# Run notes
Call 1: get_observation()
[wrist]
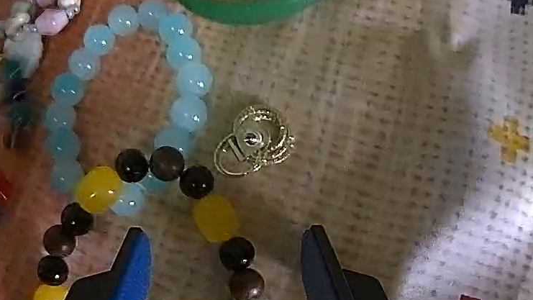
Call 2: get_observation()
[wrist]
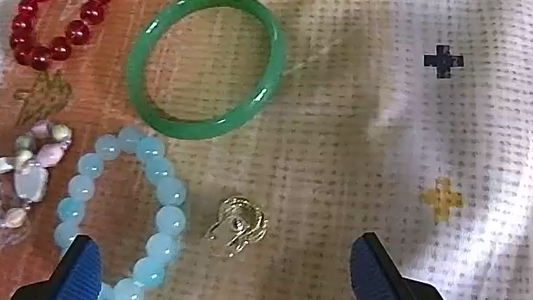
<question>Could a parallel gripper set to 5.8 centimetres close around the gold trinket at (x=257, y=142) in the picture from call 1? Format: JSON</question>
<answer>{"value": true}</answer>
